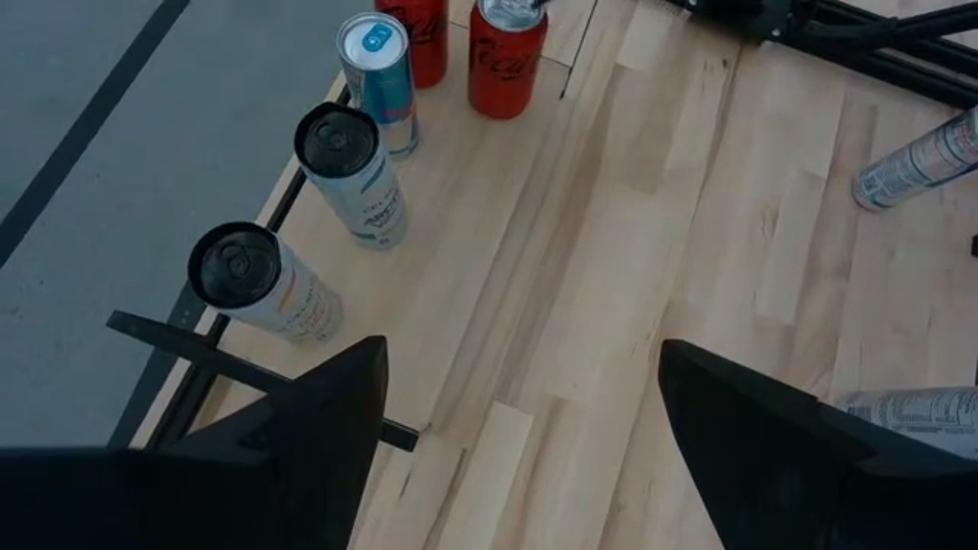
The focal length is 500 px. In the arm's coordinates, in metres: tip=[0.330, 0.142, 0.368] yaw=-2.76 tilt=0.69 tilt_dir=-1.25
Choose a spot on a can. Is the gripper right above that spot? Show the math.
Can: at (372, 40)
Where the gripper would land: (485, 435)
Gap right in the picture ≈ -0.090 m
Gap up in the picture ≈ 0.272 m
Picture right, in the arm's axes = (cos(yaw), sin(yaw)) = (cos(-2.76), sin(-2.76)) = (-0.928, -0.372)
Picture up, in the arm's axes = (-sin(yaw), cos(yaw)) = (0.372, -0.928)
Move = gap right * picture right + gap up * picture up = -0.090 * (-0.928, -0.372) + 0.272 * (0.372, -0.928) = (0.185, -0.219) m
Target = tip + move = (0.330, 0.142) + (0.185, -0.219) = (0.515, -0.077) m
Length of the move = sqrt(0.185^2 + (-0.219)^2) = 0.287 m
Lined up (within 0.02 m)? 0.287 >= 0.02, so no
